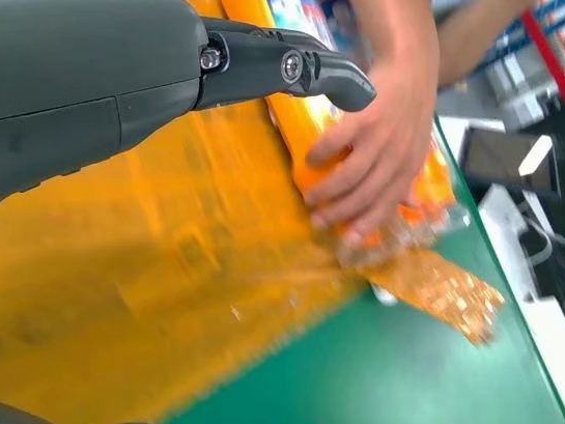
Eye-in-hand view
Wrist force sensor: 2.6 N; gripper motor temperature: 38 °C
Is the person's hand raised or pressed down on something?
Pressed down on something
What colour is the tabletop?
The tabletop is green.
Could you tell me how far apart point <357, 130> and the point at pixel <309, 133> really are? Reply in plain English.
I get 3.8 cm.
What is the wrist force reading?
The wrist force sensor reads 2.6 N.
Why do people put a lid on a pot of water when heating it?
A lid traps heat and steam, so the water boils faster.
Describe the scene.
A person's hand is pressing on a bright package with clear plastic at its end, next to a wide sheet of shiny material on a work surface. A robot finger reaches in from the upper left. Blurry equipment and cables can be seen in the background on the right.
